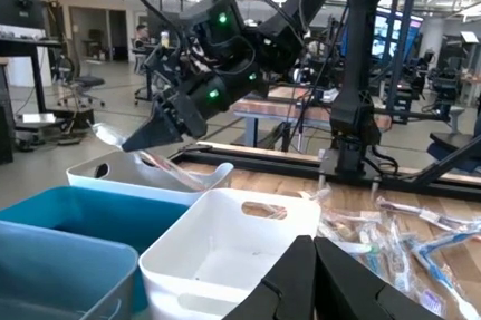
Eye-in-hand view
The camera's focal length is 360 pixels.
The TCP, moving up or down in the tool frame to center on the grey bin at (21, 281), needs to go 13.8cm down.
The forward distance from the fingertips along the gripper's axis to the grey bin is 19.7cm.
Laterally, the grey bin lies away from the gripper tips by 25.8cm left.
